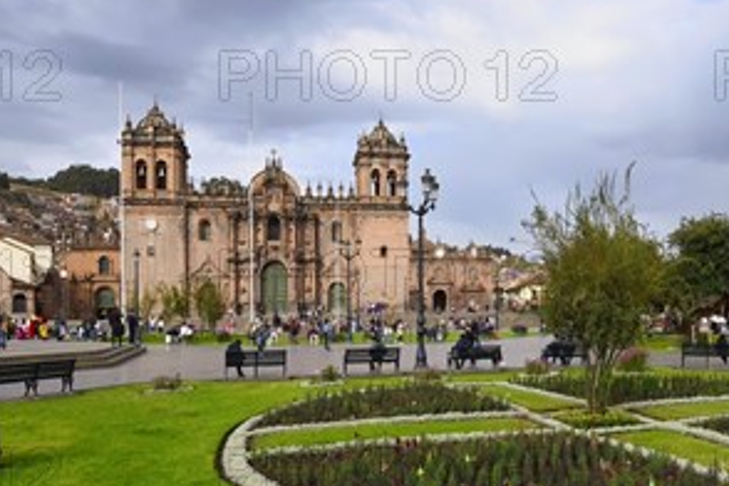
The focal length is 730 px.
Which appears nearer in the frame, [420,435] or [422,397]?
[420,435]

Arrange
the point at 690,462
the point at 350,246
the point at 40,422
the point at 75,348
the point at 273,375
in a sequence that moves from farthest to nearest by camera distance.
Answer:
the point at 350,246 → the point at 75,348 → the point at 273,375 → the point at 40,422 → the point at 690,462

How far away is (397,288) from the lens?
249 ft

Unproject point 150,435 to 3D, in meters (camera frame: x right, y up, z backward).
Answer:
(-3.37, -3.09, -11.90)

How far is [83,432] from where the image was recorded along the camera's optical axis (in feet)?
40.0

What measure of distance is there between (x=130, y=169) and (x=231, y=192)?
9.59 m

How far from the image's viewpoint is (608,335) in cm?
1234

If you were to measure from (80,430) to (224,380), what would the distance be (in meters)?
8.56

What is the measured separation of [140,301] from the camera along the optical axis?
72.6m

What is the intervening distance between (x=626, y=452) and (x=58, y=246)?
83.1m

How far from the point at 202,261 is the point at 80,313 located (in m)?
15.2

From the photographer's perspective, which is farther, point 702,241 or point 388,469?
point 702,241

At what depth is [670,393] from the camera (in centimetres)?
1474

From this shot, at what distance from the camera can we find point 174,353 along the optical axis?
35036 millimetres

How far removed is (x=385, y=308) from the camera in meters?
73.8

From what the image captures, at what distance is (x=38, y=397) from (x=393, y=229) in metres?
60.6

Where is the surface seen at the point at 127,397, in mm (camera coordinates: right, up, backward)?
(-5180, -3504, -16782)

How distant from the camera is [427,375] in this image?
19.1m

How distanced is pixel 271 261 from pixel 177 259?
8.84 metres

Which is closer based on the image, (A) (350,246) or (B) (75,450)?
(B) (75,450)

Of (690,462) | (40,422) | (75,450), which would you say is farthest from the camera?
(40,422)

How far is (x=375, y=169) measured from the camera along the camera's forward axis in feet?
259

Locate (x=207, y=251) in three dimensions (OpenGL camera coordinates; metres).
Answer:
(-15.15, -1.23, -75.51)
